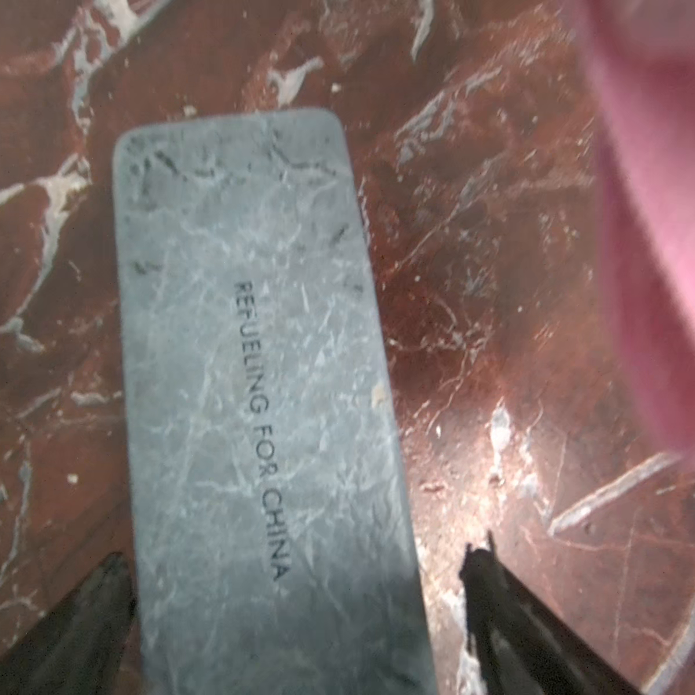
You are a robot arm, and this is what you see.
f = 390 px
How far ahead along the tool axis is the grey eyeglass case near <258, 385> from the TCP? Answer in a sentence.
The fingertips would come level with the grey eyeglass case near <258, 385> after a forward move of 1.8 centimeters.

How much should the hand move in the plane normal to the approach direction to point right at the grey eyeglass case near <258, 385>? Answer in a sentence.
The alignment correction needed for the grey eyeglass case near <258, 385> in the tool frame is 0.9 centimeters to the left and 3.7 centimeters up.

